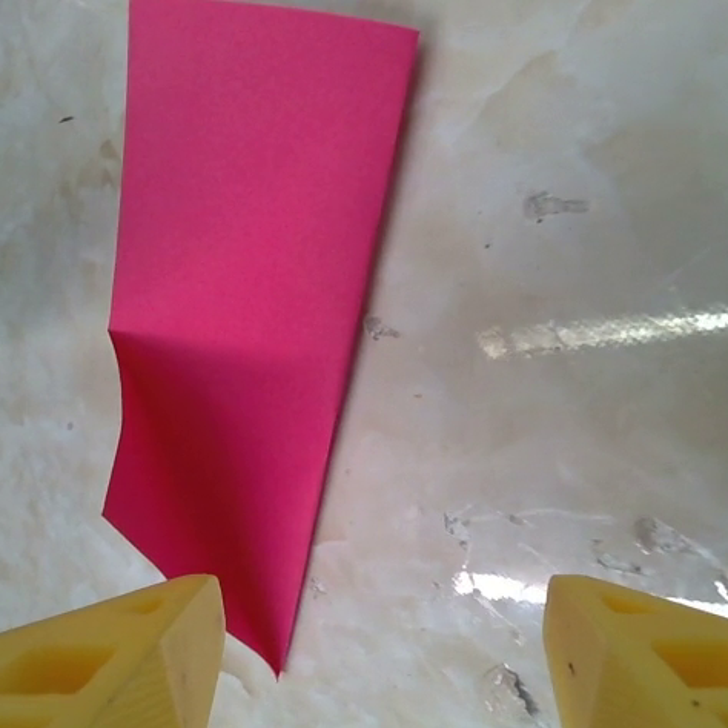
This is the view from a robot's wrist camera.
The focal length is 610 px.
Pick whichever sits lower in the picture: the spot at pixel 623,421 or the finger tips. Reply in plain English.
The finger tips are lower in the picture.

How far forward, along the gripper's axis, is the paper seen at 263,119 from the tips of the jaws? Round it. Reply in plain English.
Counting only the direction the gripper points, the paper seen at 263,119 is ahead of the jaw tips by 0.11 m.

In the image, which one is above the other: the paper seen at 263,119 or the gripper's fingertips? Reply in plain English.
The paper seen at 263,119 appears above the gripper's fingertips in the image.

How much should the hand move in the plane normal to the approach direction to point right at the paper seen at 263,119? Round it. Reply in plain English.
In the gripper frame, pointing the fingers straight at the paper seen at 263,119 calls for a shift of 0.03 m to the left and 0.06 m up.

